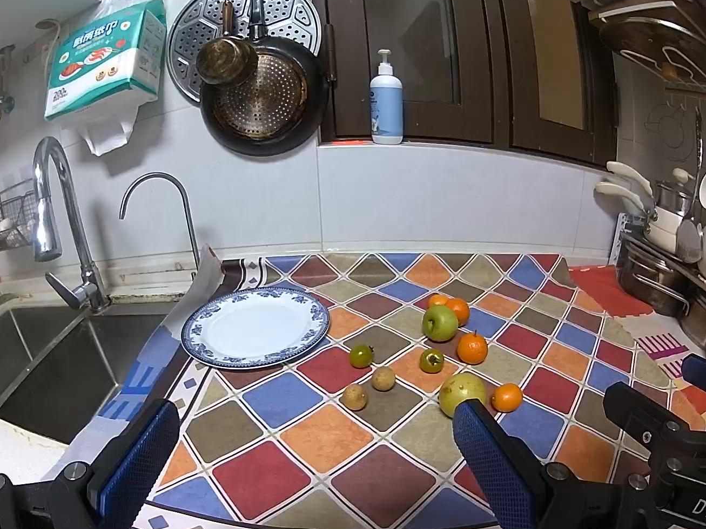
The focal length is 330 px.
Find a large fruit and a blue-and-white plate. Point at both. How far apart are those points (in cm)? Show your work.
Large fruit: pixel (438, 323), depth ≈ 41.3 cm
Blue-and-white plate: pixel (252, 328), depth ≈ 48.7 cm
Gap in the image plane ≈ 25.4 cm
Depth gap = 48.7 - 41.3 = 7.4 cm
Straight-line distance = √(gap in the image plane² + depth gap²) = √(25.4² + 7.4²) = 26.5 cm
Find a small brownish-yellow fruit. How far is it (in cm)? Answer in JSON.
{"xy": [384, 377], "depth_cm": 35.2}
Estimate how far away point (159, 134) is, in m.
0.54
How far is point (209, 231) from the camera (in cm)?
63.8
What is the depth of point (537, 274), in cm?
57.4
